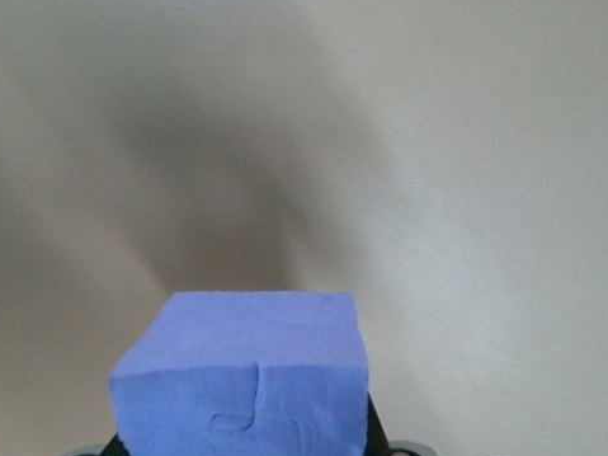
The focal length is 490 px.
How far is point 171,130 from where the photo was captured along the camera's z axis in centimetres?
25.1

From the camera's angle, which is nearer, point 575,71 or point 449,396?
point 575,71

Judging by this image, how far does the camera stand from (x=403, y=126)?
0.24 meters

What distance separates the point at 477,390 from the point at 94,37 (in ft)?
0.89

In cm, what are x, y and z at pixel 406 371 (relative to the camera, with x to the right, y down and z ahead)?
(5.4, 7.6, 26.0)

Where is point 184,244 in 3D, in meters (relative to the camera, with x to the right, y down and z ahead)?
(-0.063, 0.009, 0.258)

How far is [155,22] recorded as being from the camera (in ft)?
0.80

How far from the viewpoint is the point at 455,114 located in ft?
0.80

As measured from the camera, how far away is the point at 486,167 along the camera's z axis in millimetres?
245

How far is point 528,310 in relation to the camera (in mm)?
253

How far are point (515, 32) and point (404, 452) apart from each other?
0.675ft

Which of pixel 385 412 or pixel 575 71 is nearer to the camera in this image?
pixel 575 71

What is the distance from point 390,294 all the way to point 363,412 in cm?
14.8

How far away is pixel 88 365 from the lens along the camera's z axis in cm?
26.9

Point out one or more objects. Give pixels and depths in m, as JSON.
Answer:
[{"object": "cube", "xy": [243, 413], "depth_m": 0.109}]

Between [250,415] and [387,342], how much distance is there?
0.16 m

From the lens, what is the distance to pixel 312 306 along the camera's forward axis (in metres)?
0.15
